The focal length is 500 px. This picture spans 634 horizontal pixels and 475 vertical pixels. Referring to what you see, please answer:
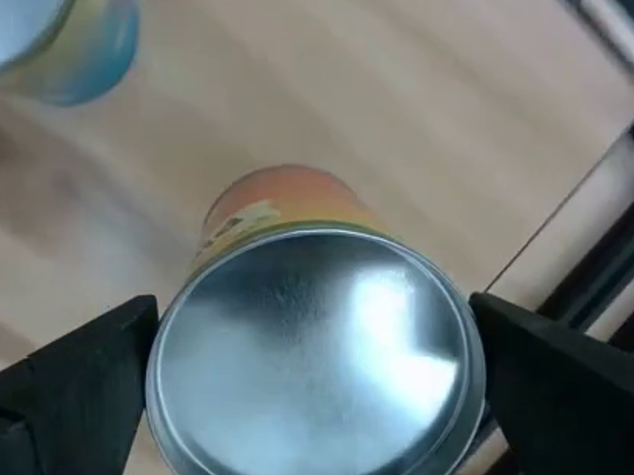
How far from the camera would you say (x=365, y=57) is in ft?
0.778

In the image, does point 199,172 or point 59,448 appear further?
point 199,172

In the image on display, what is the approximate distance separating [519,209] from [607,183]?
0.283ft

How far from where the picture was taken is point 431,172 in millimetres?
253

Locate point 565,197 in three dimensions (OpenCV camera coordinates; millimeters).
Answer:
(126, -20, 268)

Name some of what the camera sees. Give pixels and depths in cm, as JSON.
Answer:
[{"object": "orange-labelled can", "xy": [313, 371], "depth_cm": 9.7}]

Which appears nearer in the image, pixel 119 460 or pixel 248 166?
pixel 119 460

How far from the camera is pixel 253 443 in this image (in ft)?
0.322

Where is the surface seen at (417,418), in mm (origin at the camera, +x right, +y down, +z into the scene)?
(20, 36, 101)

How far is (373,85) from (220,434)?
0.186m

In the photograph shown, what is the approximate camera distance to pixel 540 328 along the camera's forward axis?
0.091m

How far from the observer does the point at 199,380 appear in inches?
3.71

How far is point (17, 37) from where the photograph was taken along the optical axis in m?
0.123

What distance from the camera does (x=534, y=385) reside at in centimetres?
8.8

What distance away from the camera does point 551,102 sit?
0.257m

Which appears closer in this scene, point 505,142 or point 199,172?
point 199,172

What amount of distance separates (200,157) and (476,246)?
0.475 feet

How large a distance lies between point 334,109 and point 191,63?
69 mm
